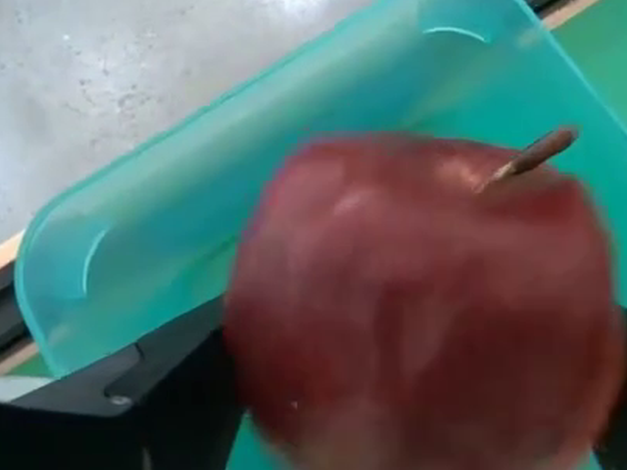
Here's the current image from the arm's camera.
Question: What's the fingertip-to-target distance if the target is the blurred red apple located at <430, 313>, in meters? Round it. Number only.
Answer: 0.04

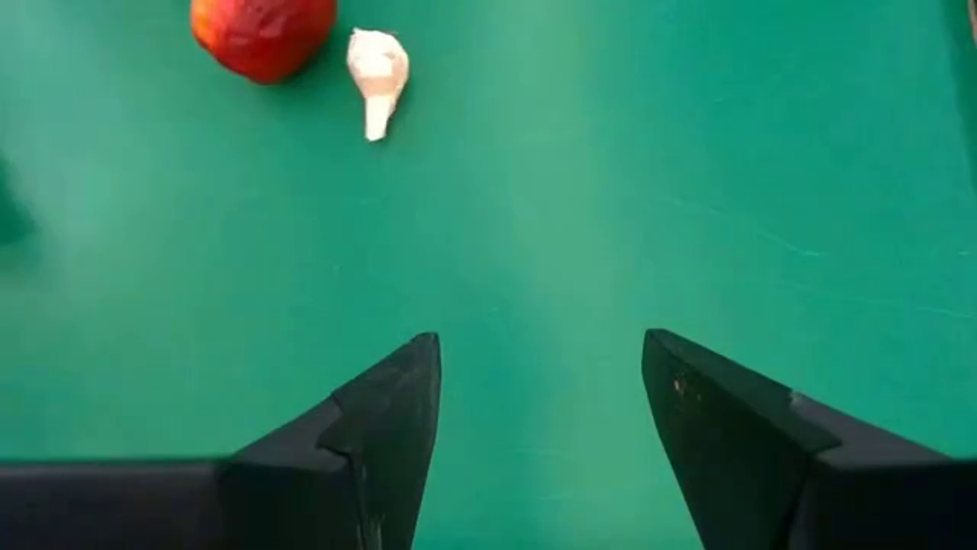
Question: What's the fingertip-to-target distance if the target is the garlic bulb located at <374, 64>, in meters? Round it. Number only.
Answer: 0.27

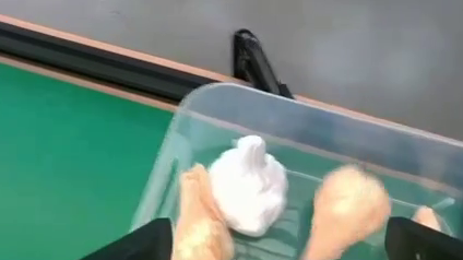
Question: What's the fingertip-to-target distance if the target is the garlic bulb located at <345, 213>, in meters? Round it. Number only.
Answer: 0.10

